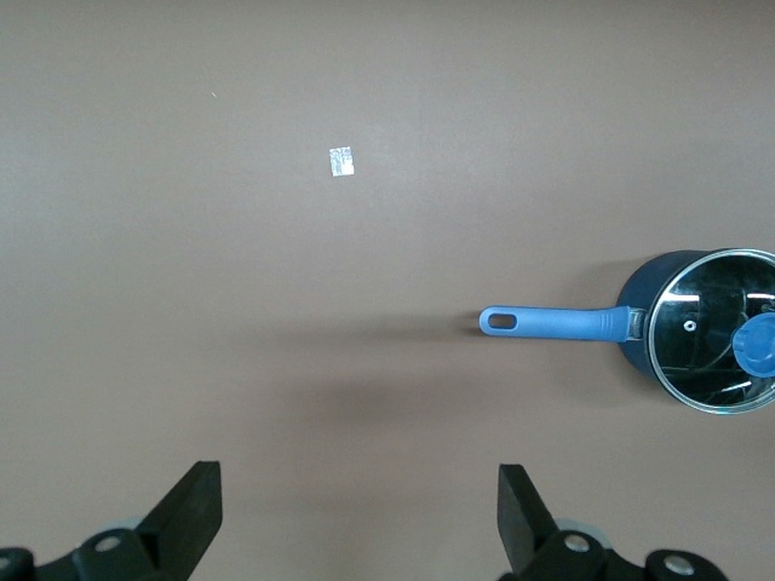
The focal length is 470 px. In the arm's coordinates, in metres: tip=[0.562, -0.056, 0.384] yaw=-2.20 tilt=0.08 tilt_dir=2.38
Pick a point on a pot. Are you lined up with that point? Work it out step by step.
Pot: pixel (641, 291)
Spot straight below the gripper: (386, 293)
Offset right in the image ≈ 0.277 m
Offset up in the image ≈ 0.006 m
Image right, in the arm's axes = (cos(yaw), sin(yaw)) = (cos(-2.20), sin(-2.20)) = (-0.589, -0.808)
Image up, in the arm's axes = (-sin(yaw), cos(yaw)) = (0.808, -0.589)
Move = offset right × image right + offset up × image up = 0.277 × (-0.589, -0.808) + 0.006 × (0.808, -0.589) = (-0.158, -0.227) m
Target = tip + move = (0.562, -0.056) + (-0.158, -0.227) = (0.404, -0.283) m
Distance to move = √((-0.158)² + (-0.227)²) = 0.277 m
Lined up (within 0.02 m)? 0.277 ≥ 0.02, so no
